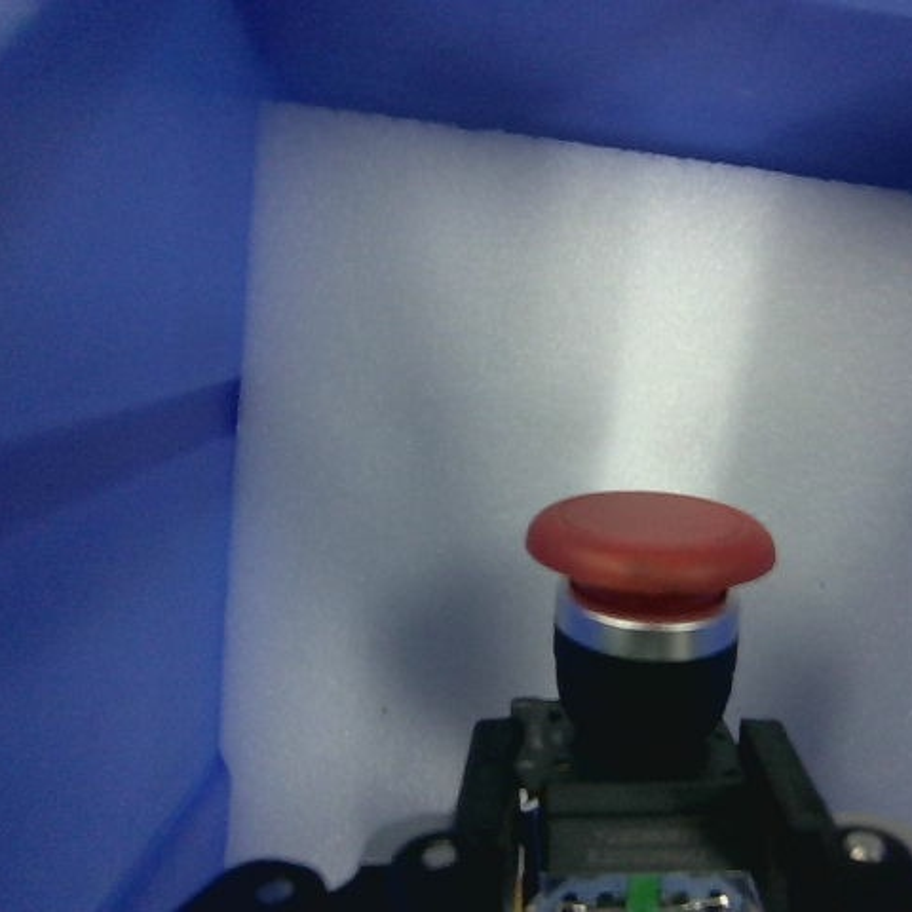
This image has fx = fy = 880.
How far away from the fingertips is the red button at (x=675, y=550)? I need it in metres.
0.047
